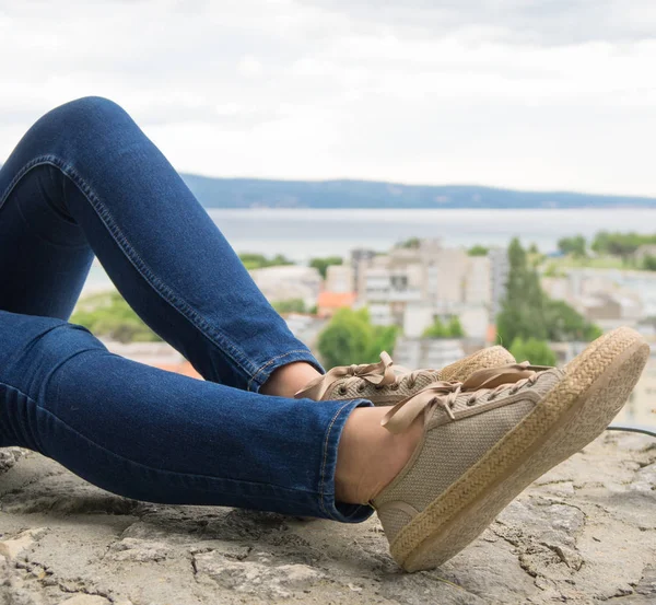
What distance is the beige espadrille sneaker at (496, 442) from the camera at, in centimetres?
I'd say 89.7 centimetres.

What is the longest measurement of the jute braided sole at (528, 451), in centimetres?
25.4 centimetres, roughly.

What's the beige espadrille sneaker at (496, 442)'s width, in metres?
Just about 0.099 metres.

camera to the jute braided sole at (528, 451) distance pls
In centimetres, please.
88.5 centimetres from the camera.

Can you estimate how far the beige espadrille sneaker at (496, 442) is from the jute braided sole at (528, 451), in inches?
Close to 1.0 inches.

